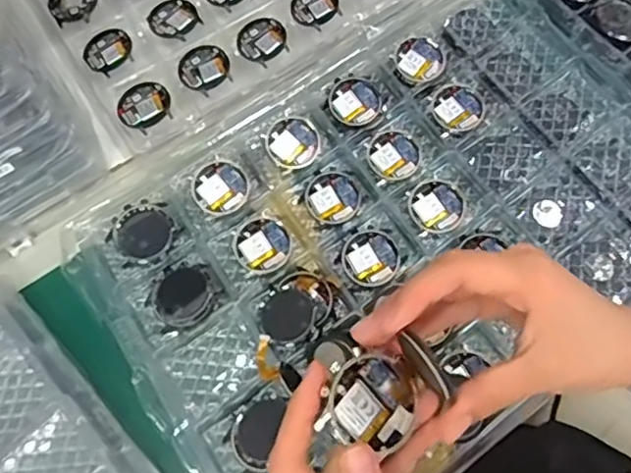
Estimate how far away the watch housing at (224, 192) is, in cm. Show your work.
Edges: (191, 189), (250, 189)
Actual size ~ 4.7 cm
Apparent size = 250 - 191 = 59 px
Focal length ~ 610 px
Distance from the camera = focal length * actual size / apparent size = 610 * 4.7 / 59 = 48.6 cm
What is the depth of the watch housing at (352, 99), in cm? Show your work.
Edges: (326, 102), (383, 102)
Actual size ~ 4.9 cm
Apparent size = 383 - 326 = 57 px
Distance from the camera = focal length * actual size / apparent size = 610 * 4.9 / 57 = 52.4 cm
